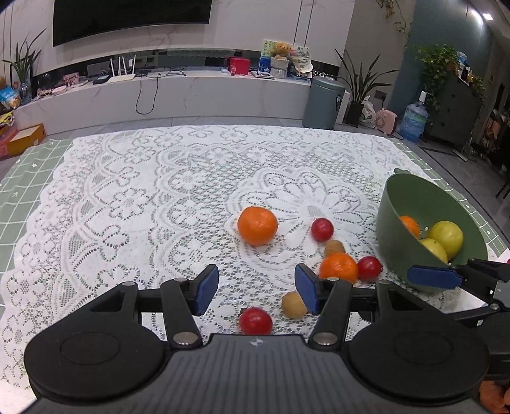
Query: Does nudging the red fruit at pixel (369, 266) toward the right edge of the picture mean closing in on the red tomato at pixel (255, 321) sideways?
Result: No.
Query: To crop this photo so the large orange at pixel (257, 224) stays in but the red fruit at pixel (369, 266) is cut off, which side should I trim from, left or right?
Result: Right.
